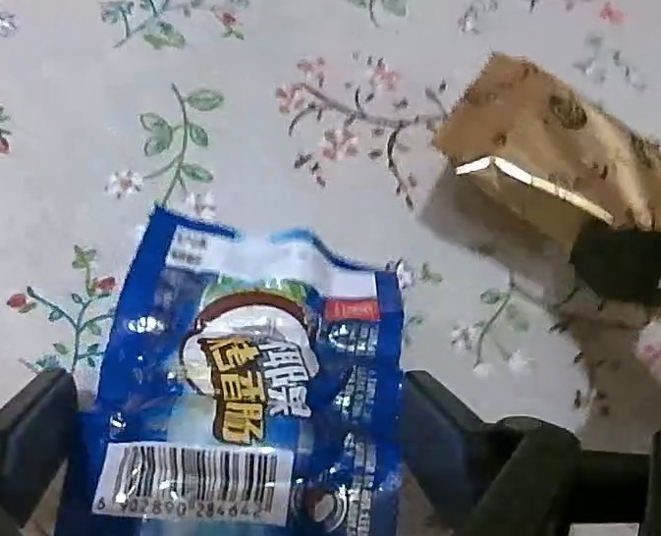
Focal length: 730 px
* **point [309, 186] depth:** 20 cm
* **nearest to cam (point [588, 228]|point [368, 144]):** point [588, 228]
* **farther one between point [209, 218] and point [248, 347]:** point [209, 218]
